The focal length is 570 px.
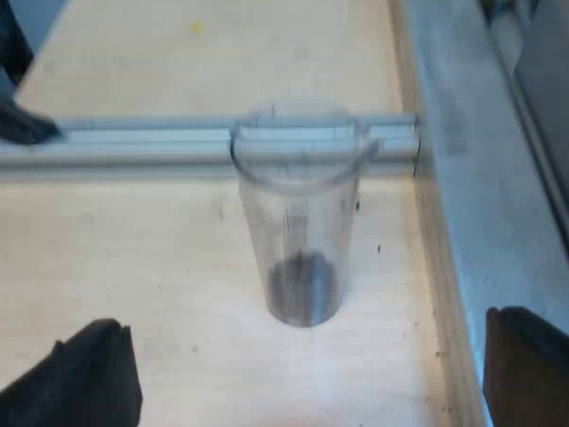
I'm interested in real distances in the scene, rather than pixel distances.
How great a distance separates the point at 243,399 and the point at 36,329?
0.11 metres

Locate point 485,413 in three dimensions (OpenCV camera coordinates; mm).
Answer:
(72, 72, 205)

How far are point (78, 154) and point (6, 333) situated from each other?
11.1 centimetres

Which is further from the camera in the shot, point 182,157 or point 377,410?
point 182,157

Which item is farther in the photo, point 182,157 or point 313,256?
point 182,157

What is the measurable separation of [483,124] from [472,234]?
79 millimetres

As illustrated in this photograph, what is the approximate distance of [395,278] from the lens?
0.997ft

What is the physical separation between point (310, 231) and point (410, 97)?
6.94 inches

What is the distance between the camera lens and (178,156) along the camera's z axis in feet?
1.12

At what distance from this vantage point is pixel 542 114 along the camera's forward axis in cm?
30.1

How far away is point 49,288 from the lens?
308 mm

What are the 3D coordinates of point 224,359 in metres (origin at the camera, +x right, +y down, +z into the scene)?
(-0.029, 0.071, 0.276)

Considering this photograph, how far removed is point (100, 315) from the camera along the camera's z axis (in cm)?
29.6

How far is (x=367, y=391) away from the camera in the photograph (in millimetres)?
262

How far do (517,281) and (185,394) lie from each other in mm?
156

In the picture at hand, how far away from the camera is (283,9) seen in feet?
1.60

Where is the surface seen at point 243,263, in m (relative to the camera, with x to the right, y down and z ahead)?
(-0.023, 0.027, 0.315)

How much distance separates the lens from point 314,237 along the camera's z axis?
22.8 centimetres

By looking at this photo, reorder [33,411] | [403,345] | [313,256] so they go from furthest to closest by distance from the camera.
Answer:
[403,345] > [313,256] > [33,411]

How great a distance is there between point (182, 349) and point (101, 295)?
0.06 meters

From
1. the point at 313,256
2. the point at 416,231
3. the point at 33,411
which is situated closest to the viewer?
the point at 33,411

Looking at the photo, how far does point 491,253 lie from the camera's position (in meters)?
0.25

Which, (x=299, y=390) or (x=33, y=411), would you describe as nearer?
(x=33, y=411)
